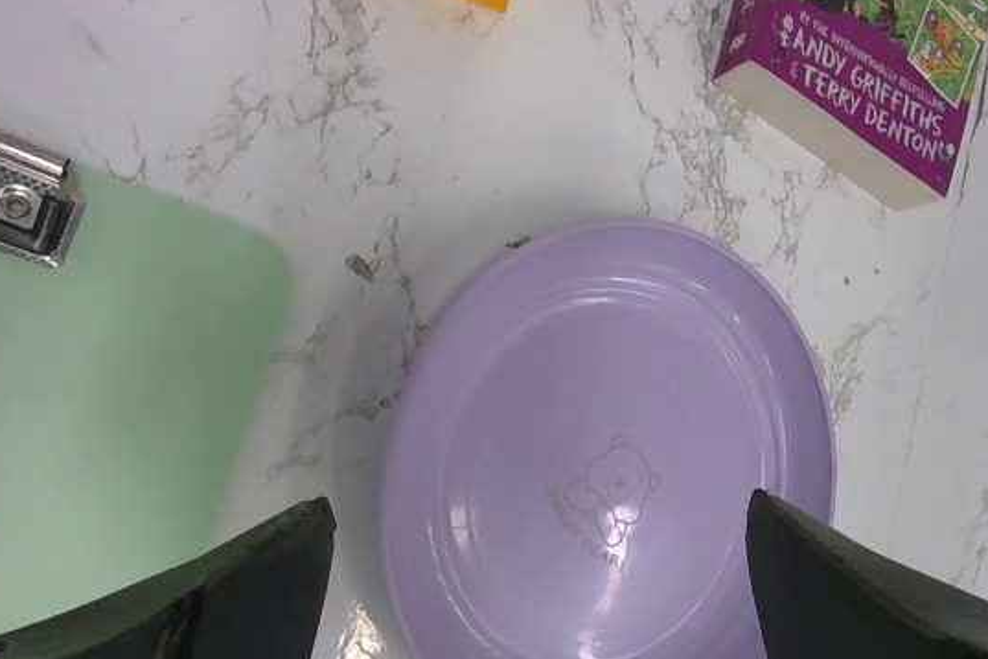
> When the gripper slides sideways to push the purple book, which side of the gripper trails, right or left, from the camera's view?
left
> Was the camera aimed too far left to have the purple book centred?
yes
